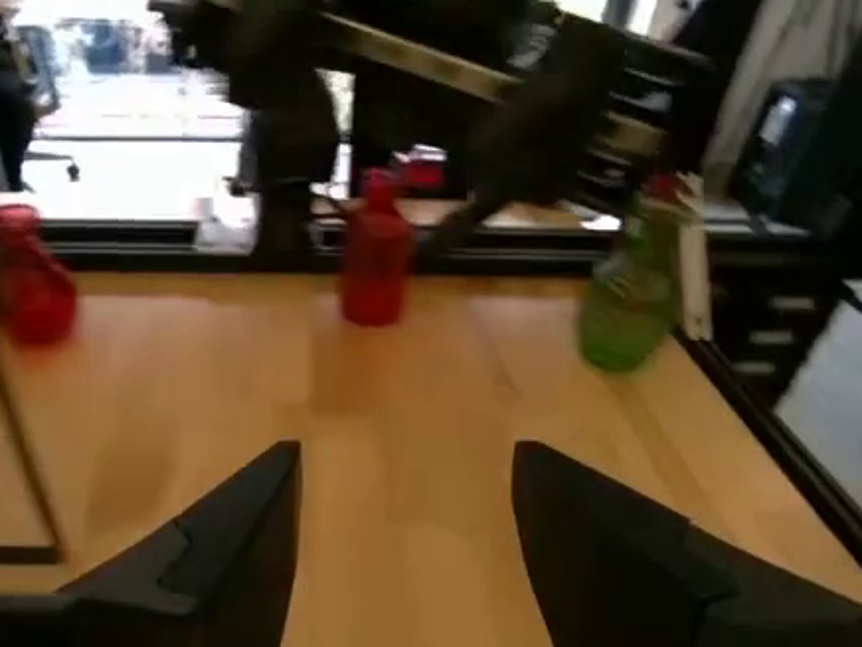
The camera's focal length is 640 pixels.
> If the end effector travels 76 centimeters straight along where it's pointed, does it stop short of the red vase? (yes/no)
No
> does the gripper's pointing line pass within 2 centimeters of the red vase
(yes/no)
No
